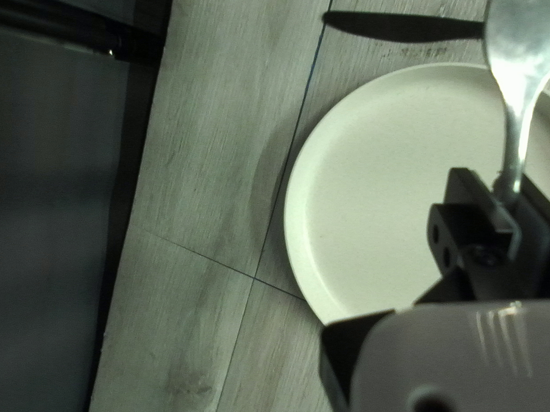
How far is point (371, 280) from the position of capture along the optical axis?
390 mm

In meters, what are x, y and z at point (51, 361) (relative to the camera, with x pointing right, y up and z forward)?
(-0.243, -0.170, 0.515)

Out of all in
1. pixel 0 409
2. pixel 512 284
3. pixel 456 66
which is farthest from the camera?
pixel 0 409

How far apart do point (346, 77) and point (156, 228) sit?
248mm

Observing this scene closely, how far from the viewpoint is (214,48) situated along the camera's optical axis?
0.431m

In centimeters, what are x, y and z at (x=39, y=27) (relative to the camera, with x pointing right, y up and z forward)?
(-21.5, 16.4, 43.2)

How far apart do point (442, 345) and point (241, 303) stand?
1.281 ft

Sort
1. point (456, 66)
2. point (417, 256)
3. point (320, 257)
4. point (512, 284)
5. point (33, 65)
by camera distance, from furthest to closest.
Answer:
1. point (33, 65)
2. point (320, 257)
3. point (417, 256)
4. point (456, 66)
5. point (512, 284)

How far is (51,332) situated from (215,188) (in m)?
0.244

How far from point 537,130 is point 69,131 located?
435mm

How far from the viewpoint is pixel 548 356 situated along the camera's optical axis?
6.9 centimetres

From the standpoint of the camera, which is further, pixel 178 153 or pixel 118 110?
pixel 118 110

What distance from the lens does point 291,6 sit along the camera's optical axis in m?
0.395

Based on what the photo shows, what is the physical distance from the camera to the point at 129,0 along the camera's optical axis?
50.7 cm

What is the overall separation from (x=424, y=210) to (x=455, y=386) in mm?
315

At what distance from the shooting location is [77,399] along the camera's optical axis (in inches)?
21.97

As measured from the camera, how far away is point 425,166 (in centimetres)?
36.1

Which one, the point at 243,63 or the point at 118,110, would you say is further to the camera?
the point at 118,110

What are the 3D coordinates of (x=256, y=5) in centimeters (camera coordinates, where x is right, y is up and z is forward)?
(-1.6, 18.0, 40.9)

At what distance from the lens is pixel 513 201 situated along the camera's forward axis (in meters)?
0.135

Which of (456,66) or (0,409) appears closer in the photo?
(456,66)

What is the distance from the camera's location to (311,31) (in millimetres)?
390

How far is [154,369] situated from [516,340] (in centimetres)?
49.2
